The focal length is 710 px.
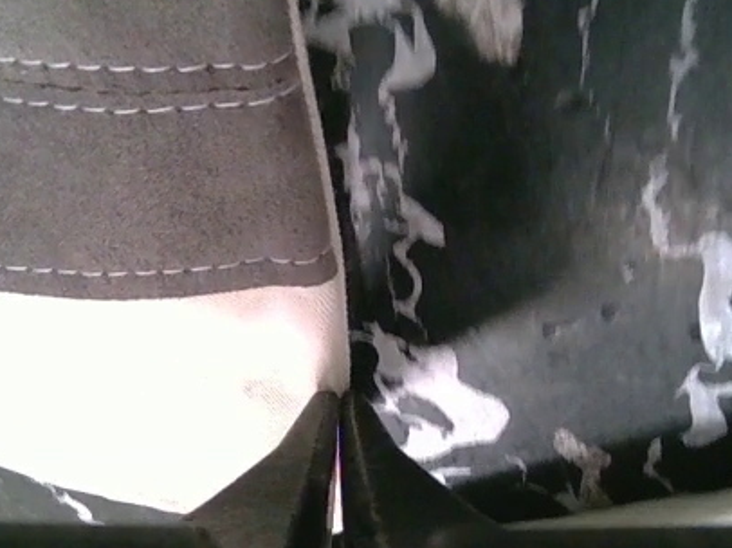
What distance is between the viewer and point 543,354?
0.429ft

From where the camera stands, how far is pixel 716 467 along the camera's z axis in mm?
142

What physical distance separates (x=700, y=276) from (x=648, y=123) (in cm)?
3.0

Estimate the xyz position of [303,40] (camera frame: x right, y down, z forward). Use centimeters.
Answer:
(-0.9, -3.2, 9.9)

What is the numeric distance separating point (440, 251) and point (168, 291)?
0.050m

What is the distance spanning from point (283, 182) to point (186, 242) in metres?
0.022

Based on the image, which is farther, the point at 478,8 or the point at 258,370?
the point at 258,370

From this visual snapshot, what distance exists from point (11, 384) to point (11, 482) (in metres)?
0.067

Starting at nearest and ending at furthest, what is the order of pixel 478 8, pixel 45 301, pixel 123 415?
pixel 478 8 < pixel 45 301 < pixel 123 415

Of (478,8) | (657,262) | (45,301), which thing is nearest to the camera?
(478,8)

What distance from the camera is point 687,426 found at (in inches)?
5.36

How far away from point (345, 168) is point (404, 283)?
2.5 cm

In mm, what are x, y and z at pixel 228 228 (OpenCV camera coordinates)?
(-23, -8, 117)

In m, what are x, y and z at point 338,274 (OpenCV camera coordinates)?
(-0.005, 0.000, 0.121)

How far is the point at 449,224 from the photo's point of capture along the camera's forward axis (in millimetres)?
116

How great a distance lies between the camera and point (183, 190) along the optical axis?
0.115m

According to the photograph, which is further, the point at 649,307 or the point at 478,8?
the point at 649,307

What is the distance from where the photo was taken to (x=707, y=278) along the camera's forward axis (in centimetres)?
11.3

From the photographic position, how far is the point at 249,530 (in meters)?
0.074

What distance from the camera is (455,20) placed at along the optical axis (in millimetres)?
94

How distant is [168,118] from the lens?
4.23 inches

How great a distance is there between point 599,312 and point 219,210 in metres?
0.067

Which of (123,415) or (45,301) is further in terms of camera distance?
(123,415)
